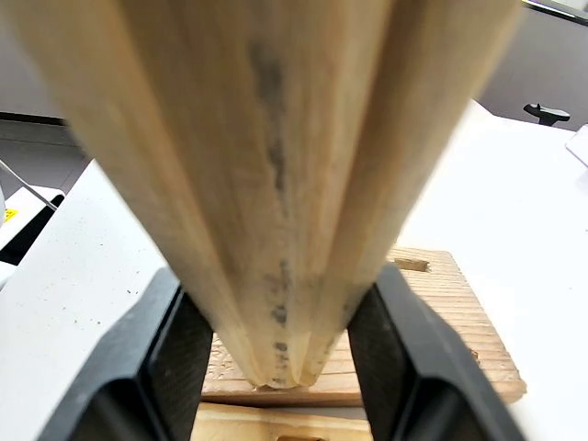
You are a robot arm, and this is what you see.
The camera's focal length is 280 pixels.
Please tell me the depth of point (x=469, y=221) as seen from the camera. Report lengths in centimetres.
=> I'd estimate 35.5 centimetres.
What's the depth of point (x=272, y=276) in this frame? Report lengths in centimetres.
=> The depth is 5.9 centimetres.
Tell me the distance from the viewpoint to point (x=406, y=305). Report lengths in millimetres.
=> Its depth is about 63 millimetres.
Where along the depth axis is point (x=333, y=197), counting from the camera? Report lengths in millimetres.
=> 45 millimetres or so.
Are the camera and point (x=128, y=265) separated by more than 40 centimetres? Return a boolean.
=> false
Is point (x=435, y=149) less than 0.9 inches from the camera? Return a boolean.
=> false
